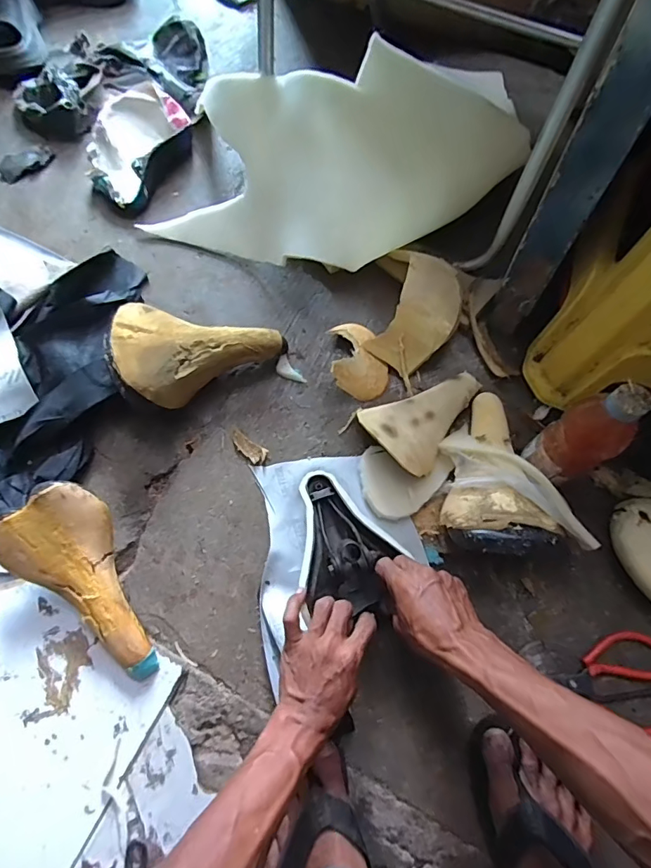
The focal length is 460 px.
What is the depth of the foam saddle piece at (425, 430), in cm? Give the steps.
Edges: (362, 427), (480, 385)
True span: about 17.0 cm
Apparent span = sqrt((480 - 362)^2 + (427 - 385)^2) = 125 px
Depth = focal length * true span / apparent span = 460 * 17.0 / 125 = 62.6 cm
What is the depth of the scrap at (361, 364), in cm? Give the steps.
Edges: (340, 324), (371, 401)
True span: about 12.1 cm
Apparent span = sqrt((371 - 340)^2 + (401 - 324)^2) = 83 px
Depth = focal length * true span / apparent span = 460 * 12.1 / 83 = 67.1 cm
